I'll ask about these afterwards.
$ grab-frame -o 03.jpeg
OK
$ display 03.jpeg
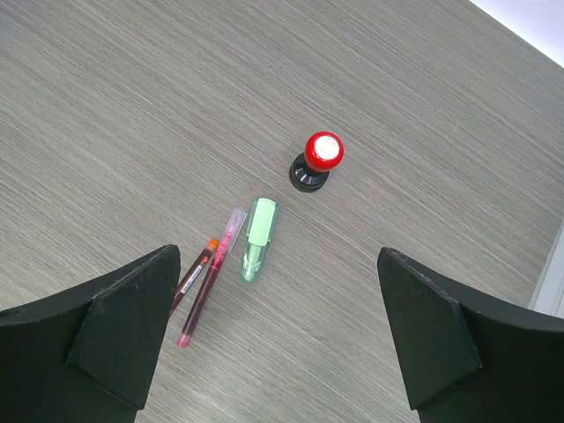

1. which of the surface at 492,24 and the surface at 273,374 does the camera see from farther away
The surface at 492,24.
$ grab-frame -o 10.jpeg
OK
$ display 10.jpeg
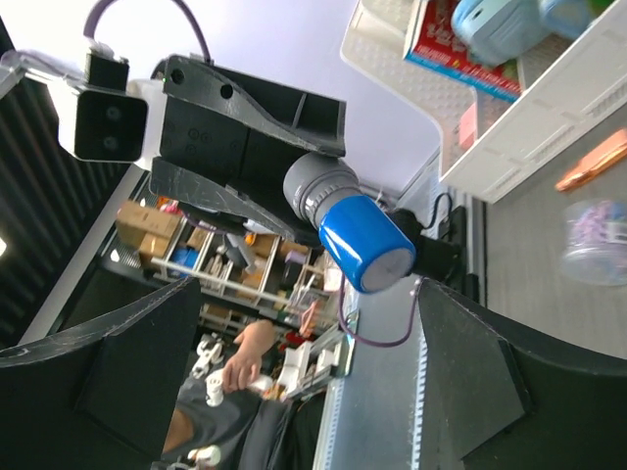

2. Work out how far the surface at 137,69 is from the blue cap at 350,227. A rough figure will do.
834 millimetres.
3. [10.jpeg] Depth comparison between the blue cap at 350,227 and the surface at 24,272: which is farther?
The surface at 24,272.
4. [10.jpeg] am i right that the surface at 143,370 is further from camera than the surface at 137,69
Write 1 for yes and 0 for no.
0
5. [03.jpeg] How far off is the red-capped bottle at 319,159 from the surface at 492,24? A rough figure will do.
397 millimetres.
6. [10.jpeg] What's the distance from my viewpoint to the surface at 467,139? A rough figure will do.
536 millimetres.
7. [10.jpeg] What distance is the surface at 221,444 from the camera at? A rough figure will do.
1071 millimetres.
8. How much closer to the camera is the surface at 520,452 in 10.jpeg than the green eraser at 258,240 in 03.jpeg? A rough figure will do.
267 millimetres.
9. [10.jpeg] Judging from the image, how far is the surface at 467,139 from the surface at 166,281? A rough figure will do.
3141 millimetres.
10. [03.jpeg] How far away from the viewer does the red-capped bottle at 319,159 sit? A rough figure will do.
309 millimetres.
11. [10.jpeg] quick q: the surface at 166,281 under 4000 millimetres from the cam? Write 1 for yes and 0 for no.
1
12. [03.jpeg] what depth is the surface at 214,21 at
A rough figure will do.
412 millimetres.
